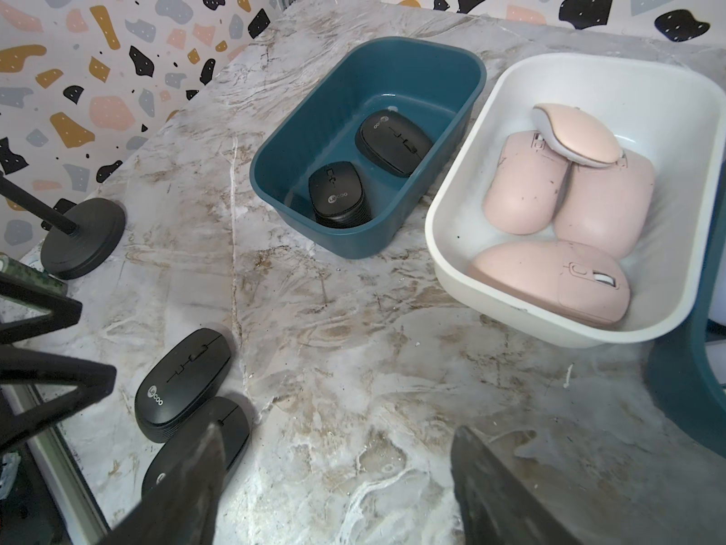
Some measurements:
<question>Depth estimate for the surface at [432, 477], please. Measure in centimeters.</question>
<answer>Around 22.6 cm.</answer>
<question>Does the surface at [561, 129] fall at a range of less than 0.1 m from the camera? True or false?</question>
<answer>False</answer>
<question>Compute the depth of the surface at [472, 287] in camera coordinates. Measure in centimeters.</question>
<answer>Approximately 21.6 cm.</answer>
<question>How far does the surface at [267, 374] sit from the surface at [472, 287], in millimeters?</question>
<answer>I'd say 190 mm.</answer>
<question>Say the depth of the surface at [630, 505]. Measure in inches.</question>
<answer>Close to 8.2 in.</answer>
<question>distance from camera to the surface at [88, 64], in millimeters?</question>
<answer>Roughly 418 mm.</answer>
